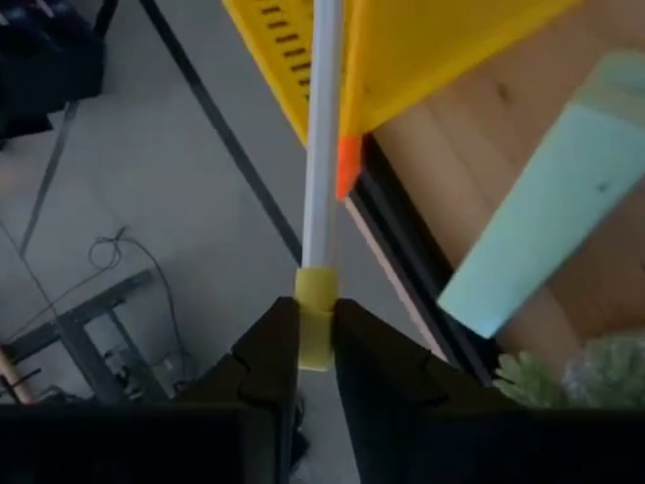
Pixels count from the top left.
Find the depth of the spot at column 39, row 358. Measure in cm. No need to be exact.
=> Along the camera's viewing axis, the spot at column 39, row 358 is 237cm out.
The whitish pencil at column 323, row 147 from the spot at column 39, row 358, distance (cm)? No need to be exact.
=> The spot at column 39, row 358 lies at a distance from the whitish pencil at column 323, row 147 of about 288cm.
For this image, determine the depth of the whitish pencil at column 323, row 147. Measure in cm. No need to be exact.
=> The whitish pencil at column 323, row 147 is at a depth of 10cm.
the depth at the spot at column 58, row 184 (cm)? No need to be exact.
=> The estimated depth of the spot at column 58, row 184 from the camera is 264cm.
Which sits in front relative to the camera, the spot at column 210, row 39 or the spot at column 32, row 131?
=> The spot at column 210, row 39 and the spot at column 32, row 131 differ in depth, and the closer of them is the spot at column 210, row 39.
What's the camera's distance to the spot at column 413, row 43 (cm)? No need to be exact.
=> The depth of the spot at column 413, row 43 is 16cm.
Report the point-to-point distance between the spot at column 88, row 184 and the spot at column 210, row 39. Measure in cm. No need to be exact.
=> As the crow flies, the spot at column 88, row 184 to the spot at column 210, row 39 is 144cm.
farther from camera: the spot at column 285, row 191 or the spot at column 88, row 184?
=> Between the spot at column 88, row 184 and the spot at column 285, row 191, the one that lies farther from the camera is the spot at column 88, row 184.
